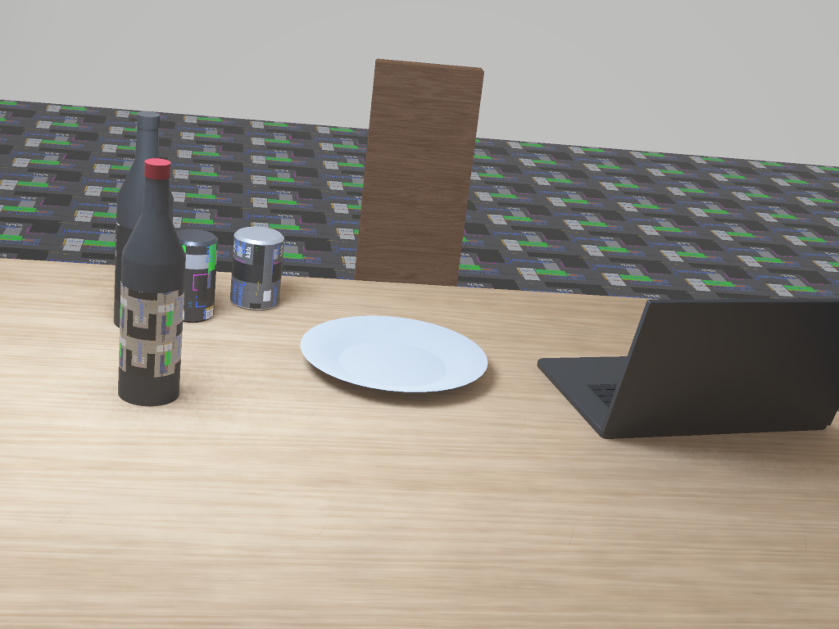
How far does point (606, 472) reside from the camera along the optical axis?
1576 mm

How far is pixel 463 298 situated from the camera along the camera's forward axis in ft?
6.836

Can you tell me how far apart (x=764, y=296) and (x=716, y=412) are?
10.374 feet

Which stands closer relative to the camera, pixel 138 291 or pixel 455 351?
pixel 138 291

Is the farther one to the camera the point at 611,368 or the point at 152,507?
the point at 611,368

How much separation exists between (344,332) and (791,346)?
61.7cm

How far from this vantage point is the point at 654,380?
161.7 cm

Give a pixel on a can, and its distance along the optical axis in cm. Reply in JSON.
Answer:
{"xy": [256, 268], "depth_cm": 190.7}

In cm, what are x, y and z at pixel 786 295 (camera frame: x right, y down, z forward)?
(134.3, -7.0, 475.8)

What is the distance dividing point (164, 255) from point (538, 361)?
1.901 feet

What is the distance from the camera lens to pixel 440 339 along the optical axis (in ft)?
6.152

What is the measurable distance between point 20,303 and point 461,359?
63.6cm

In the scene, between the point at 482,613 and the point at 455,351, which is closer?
the point at 482,613

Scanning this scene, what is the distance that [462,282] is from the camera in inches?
177.12

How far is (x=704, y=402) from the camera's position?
1667mm

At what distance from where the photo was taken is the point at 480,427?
1.654 m

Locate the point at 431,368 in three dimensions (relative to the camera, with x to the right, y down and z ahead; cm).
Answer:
(1.6, 7.4, 180.1)

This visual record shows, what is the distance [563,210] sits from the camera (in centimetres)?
547.5
